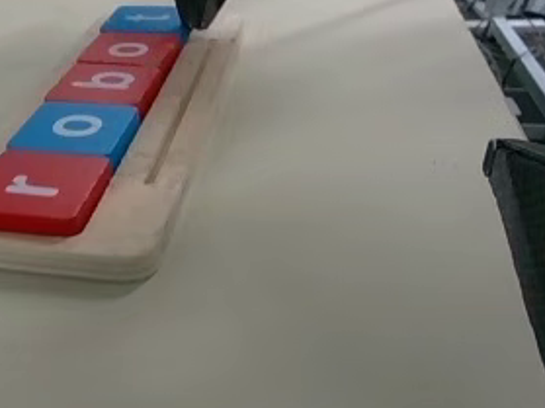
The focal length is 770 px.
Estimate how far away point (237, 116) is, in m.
0.245
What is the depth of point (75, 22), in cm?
32.2
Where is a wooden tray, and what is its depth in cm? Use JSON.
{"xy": [122, 243], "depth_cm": 17.7}
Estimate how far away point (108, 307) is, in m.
0.164
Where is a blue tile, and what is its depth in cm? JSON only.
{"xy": [61, 125], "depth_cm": 22.1}
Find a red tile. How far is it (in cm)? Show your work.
Position in the image: (90, 82)
Endpoints: (64, 79), (157, 92)
Size in the image = √((157 − 64)² + (92 − 79)²) = 94 px
Physical size ≈ 3.2 cm
Depth = focal length × physical size ÷ size in the image = 770 × 3.2 ÷ 94 = 26.2 cm
